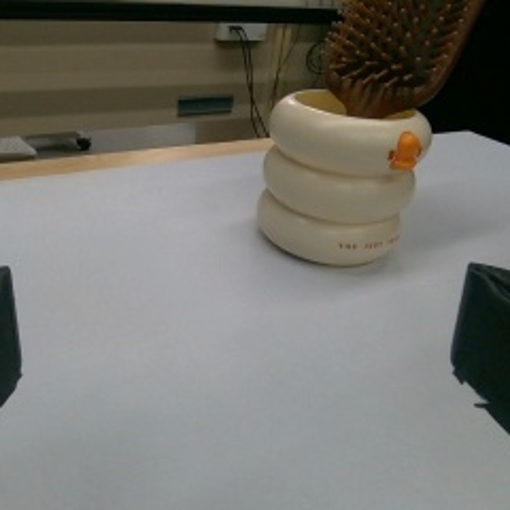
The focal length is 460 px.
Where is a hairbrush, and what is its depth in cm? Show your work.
Position in the image: (398, 37)
Opposite edges: (330, 59), (455, 59)
Apparent size = 455 - 330 = 125 px
Actual size ≈ 7.5 cm
Depth = focal length · actual size / apparent size = 460 · 7.5 / 125 = 27.6 cm
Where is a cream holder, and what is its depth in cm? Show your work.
Position in the image: (341, 158)
Opposite edges: (264, 163), (411, 197)
Apparent size = √((411 - 264)² + (197 - 163)²) = 151 px
Actual size ≈ 9.7 cm
Depth = focal length · actual size / apparent size = 460 · 9.7 / 151 = 29.5 cm
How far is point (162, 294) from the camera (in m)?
0.279
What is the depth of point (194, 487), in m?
0.176
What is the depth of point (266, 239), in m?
0.345
